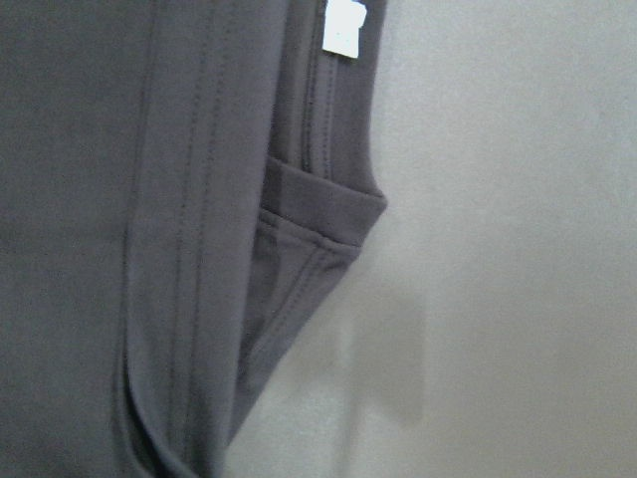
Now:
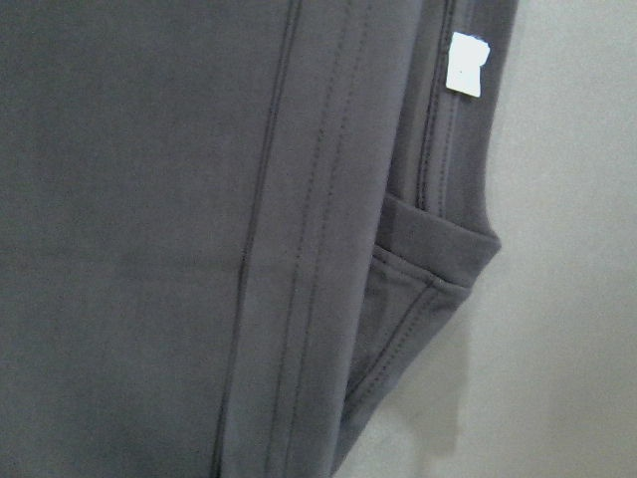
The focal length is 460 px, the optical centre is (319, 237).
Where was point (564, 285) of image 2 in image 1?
[456, 241]
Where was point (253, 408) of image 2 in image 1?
[145, 375]
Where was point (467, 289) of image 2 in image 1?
[356, 248]
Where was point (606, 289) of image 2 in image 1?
[498, 244]
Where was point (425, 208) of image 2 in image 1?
[311, 170]
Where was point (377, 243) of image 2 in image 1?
[264, 207]
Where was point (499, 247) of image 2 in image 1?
[385, 206]
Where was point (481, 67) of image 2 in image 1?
[359, 28]
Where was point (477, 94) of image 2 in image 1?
[355, 55]
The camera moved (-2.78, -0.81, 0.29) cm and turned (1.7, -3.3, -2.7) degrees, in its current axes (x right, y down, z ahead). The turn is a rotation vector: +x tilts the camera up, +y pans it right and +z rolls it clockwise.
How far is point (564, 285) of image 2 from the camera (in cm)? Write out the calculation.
Same point in image 1: (456, 241)
Lens distortion: small
Without the rotation = (456, 241) rotated by (-1.7, 3.3, 2.7) degrees = (485, 262)
Parallax in x = 485 - 564 = -79 px
Pixels from centre = 485 - 319 = 166 px
Depth = (focal length × move right - pixels from centre × move ahead) / parallax = (460 × (-2.78) - 166 × 0.29) / (-79) = (-1278.8 - 48.14) / (-79) = -1326.94 / (-79) = 16.8 cm
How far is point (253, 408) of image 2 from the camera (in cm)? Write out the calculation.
Same point in image 1: (145, 375)
Lens distortion: small
Without the rotation = (145, 375) rotated by (-1.7, 3.3, 2.7) degrees = (167, 379)
Parallax in x = 167 - 253 = -86 px
Pixels from centre = 167 - 319 = -152 px
Depth = (focal length × move right - pixels from centre × move ahead) / parallax = (460 × (-2.78) - (-152) × 0.29) / (-86) = (-1278.8 - (-44.08)) / (-86) = -1234.72 / (-86) = 14.4 cm
